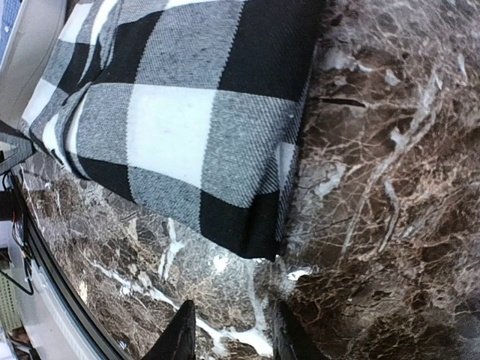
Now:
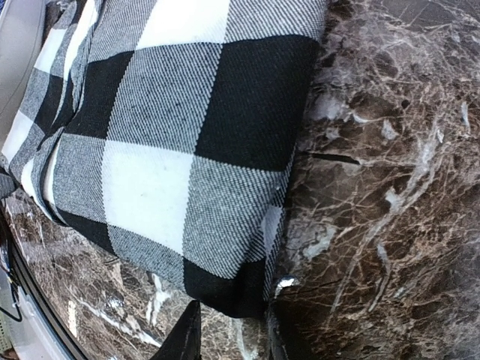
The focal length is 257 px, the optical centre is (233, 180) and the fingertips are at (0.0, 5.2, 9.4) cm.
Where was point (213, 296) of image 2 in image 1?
[227, 230]
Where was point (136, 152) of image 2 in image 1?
[163, 93]
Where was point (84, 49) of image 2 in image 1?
[114, 14]
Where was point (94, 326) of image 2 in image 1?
[106, 289]
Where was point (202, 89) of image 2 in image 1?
[226, 36]
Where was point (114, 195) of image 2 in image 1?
[138, 134]
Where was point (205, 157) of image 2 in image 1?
[227, 90]
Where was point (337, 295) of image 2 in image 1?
[347, 234]
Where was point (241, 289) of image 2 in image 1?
[254, 223]
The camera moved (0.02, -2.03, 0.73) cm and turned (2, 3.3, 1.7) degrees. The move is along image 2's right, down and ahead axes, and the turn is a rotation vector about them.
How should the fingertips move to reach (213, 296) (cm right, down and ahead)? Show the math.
In image 1: (227, 230)
Lens distortion: too large to triangulate
Depth ≈ 8.5 cm
Right of the camera ≈ -0.7 cm
Down from the camera ≈ 4.1 cm
From the fingertips = (right, down, depth) − fingertips = (-0.7, 4.1, 8.5) − (0.0, 5.2, 9.4) = (-0.7, -1.1, -0.9) cm
Between the fingers? maybe
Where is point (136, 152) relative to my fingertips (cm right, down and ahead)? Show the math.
In image 1: (163, 93)
Lens distortion: too large to triangulate
Depth ≈ 8.7 cm
Right of the camera = (x − centre x) × depth ÷ focal length = (136 − 233) × 8.7 ÷ 257 = -3.3 cm
Down from the camera = (y − centre y) × depth ÷ focal length = (152 − 180) × 8.7 ÷ 257 = -0.9 cm
From the fingertips = (right, down, depth) − fingertips = (-3.3, -0.9, 8.7) − (0.0, 5.2, 9.4) = (-3.3, -6.1, -0.7) cm
Between the fingers? no
